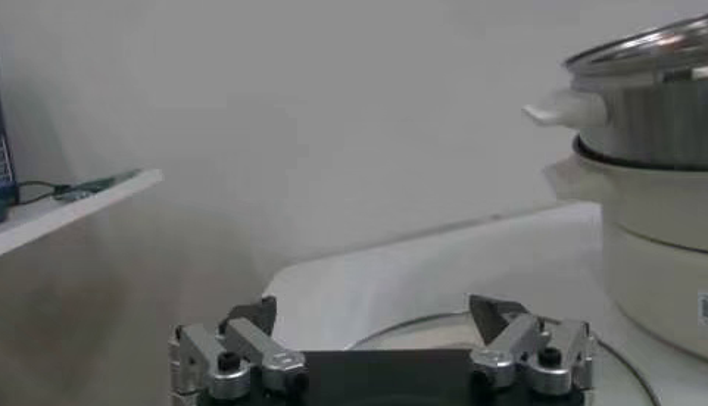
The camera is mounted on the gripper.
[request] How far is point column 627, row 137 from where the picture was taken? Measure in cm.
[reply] roughly 32.9 centimeters
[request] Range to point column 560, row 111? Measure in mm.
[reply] roughly 357 millimeters
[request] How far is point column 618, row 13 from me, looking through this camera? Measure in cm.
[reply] roughly 62.2 centimeters
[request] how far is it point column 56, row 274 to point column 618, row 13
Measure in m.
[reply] roughly 0.988 meters
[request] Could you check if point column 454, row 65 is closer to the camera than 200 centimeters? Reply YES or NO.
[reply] YES
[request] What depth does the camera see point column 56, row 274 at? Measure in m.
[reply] roughly 0.864 meters
